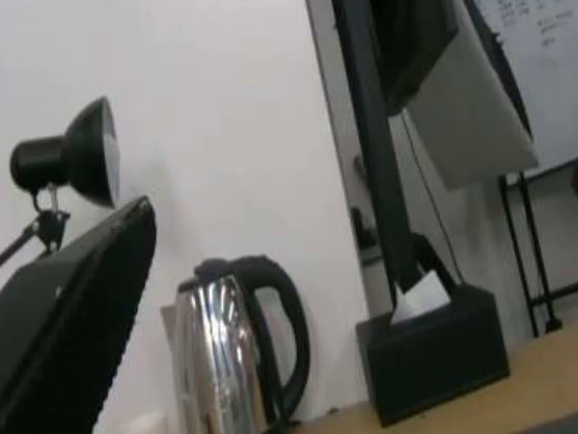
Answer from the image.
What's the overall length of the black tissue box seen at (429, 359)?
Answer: The estimate for the length of the black tissue box seen at (429, 359) is 0.207 m.
